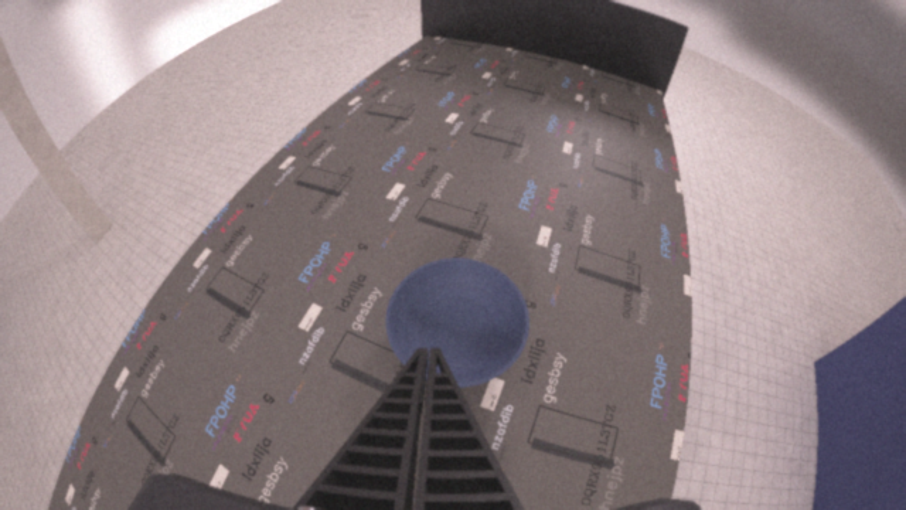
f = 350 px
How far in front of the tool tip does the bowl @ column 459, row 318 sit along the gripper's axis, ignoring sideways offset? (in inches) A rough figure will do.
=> 6
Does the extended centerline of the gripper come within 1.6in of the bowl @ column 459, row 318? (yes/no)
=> no
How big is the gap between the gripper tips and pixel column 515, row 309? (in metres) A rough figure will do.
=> 0.16
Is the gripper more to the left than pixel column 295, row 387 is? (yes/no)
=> no
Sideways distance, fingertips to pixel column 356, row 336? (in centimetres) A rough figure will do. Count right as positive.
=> -7
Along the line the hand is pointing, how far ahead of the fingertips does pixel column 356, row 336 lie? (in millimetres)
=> 133
